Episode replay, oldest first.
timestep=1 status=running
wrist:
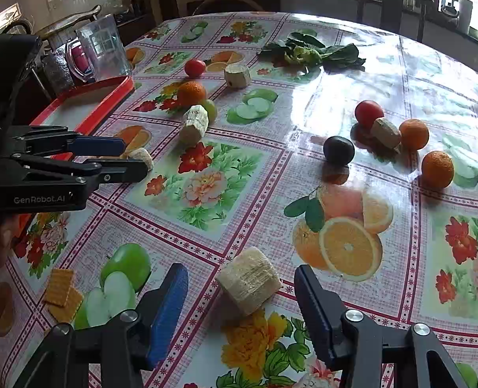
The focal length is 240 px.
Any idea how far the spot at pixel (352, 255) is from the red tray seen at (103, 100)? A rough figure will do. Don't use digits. three hundred fifty-four millimetres
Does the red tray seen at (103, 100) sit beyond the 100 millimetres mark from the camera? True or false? true
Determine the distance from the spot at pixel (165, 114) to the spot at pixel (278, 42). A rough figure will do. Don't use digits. two hundred sixty millimetres
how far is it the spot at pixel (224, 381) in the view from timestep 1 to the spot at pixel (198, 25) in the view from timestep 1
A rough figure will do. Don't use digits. six hundred thirty-three millimetres
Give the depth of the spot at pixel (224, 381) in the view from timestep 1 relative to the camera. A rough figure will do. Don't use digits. one hundred seven millimetres
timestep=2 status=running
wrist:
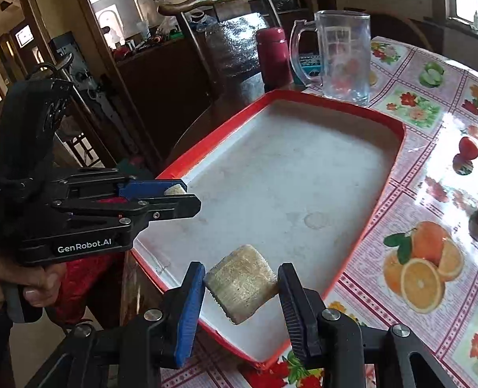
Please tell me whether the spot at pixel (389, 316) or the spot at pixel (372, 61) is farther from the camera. the spot at pixel (372, 61)
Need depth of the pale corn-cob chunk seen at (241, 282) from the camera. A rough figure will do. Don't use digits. one hundred six millimetres
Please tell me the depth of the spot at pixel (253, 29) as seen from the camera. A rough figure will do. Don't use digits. six hundred fifty-nine millimetres
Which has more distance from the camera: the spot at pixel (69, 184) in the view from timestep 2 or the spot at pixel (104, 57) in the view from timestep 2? the spot at pixel (104, 57) in the view from timestep 2
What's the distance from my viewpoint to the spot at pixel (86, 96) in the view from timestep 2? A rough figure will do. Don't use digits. nine hundred twenty-eight millimetres
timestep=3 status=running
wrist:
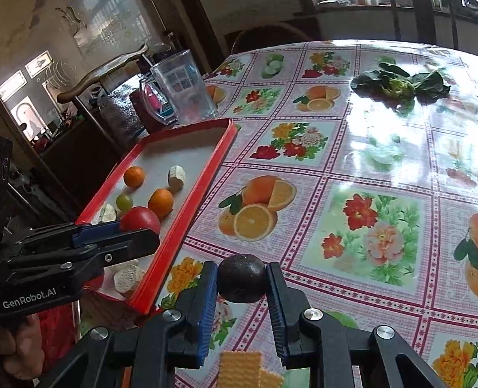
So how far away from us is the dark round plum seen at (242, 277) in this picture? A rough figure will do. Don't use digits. one hundred ten millimetres
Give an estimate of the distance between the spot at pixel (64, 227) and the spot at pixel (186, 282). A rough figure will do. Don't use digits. one hundred twenty-four millimetres
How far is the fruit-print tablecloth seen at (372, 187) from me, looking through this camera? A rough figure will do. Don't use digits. two hundred twenty-one millimetres
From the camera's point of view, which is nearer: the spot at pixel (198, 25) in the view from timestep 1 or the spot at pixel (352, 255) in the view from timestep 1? the spot at pixel (352, 255) in the view from timestep 1
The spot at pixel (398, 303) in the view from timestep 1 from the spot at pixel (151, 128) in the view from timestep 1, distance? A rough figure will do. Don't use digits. two hundred ninety-nine millimetres
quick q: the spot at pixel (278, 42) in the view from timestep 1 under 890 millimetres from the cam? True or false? true
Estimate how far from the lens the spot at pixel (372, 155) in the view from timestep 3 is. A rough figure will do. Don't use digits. two hundred fifty-three millimetres
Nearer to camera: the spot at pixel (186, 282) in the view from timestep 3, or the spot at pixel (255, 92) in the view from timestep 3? the spot at pixel (186, 282) in the view from timestep 3
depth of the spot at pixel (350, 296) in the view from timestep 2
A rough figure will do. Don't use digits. one hundred sixty-two millimetres
